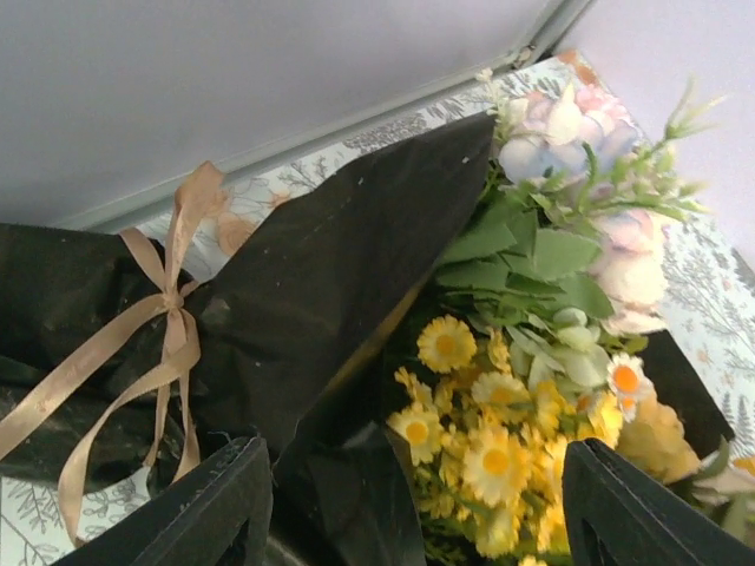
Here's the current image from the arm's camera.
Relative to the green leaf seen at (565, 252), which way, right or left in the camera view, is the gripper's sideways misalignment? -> left
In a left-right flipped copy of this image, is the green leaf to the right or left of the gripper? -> left
